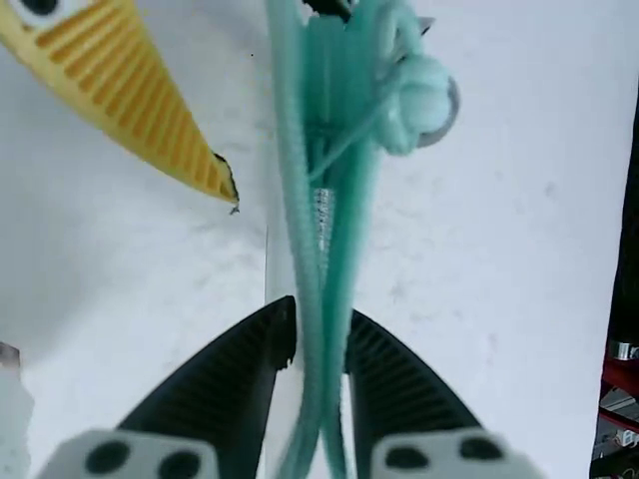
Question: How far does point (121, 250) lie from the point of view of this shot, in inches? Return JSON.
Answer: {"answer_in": 9.8}

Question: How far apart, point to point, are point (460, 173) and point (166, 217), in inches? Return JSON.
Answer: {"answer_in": 8.3}

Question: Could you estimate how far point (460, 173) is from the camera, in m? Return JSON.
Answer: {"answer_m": 0.338}

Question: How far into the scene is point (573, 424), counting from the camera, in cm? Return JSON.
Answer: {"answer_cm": 44.6}

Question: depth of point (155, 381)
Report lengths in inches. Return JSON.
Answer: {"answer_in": 10.6}

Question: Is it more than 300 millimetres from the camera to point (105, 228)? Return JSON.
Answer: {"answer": false}

